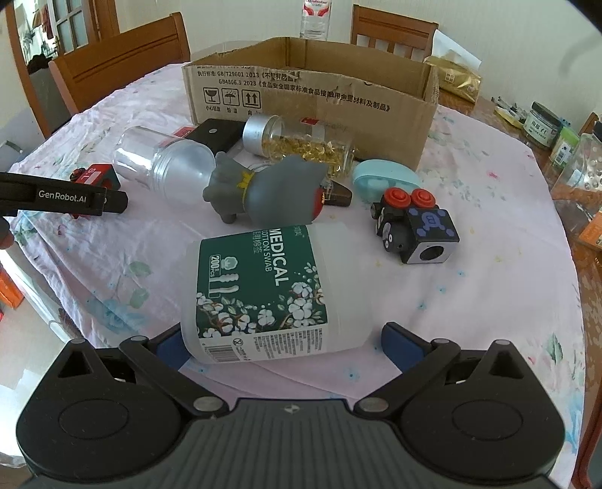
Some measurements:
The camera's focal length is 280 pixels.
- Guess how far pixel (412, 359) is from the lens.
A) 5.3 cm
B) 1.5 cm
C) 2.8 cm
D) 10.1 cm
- D
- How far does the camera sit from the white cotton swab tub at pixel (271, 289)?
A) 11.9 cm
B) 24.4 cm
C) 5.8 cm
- A
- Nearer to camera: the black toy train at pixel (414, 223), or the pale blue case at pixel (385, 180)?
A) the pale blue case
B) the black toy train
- B
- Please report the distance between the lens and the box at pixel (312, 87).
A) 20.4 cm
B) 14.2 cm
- A
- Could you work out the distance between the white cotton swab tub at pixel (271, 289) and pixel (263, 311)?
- 1.0 cm
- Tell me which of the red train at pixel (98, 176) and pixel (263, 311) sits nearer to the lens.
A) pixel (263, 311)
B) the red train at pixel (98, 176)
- A
